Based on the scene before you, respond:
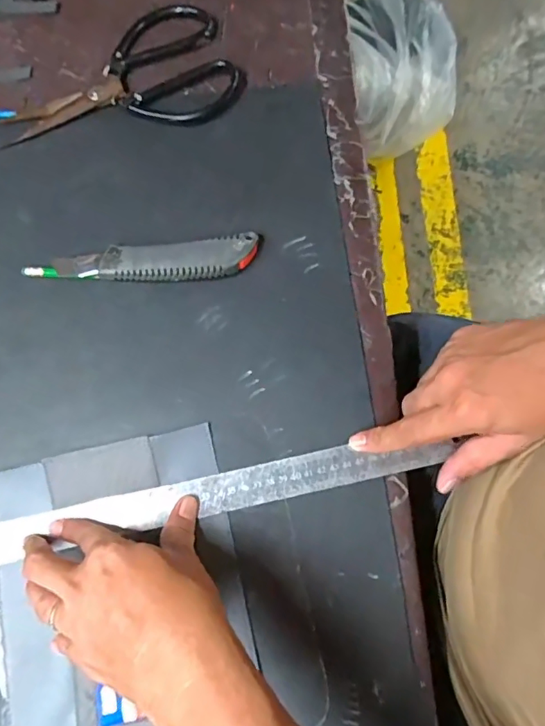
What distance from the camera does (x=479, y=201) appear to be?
4.270 ft

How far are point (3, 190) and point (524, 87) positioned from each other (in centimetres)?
145.1

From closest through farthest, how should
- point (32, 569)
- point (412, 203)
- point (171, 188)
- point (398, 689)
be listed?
point (32, 569)
point (398, 689)
point (171, 188)
point (412, 203)

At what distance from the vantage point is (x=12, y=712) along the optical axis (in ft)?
1.166

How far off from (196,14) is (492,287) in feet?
3.279

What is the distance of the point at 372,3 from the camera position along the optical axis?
4.062 ft

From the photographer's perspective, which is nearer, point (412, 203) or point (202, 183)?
point (202, 183)

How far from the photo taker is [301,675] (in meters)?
0.358

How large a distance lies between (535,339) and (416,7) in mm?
1187

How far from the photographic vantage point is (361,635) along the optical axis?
14.40 inches

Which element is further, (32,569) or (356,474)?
(356,474)

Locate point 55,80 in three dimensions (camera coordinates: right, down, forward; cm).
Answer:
(-20.8, -27.0, 47.2)

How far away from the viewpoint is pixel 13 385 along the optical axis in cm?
40.5

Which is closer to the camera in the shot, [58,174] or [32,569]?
[32,569]

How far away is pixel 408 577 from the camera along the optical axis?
0.375 metres

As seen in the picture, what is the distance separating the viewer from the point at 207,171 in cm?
44.3

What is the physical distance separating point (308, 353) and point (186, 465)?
0.129 metres

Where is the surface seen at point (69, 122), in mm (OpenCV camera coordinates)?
(-187, -221, 456)

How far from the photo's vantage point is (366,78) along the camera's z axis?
1153 mm

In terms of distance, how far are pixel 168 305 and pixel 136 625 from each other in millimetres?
233

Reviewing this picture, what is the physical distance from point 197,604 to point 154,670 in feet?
0.120

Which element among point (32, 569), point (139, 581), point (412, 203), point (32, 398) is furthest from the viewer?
point (412, 203)

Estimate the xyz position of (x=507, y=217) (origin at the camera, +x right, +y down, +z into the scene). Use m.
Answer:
(0.597, -0.373, 1.297)
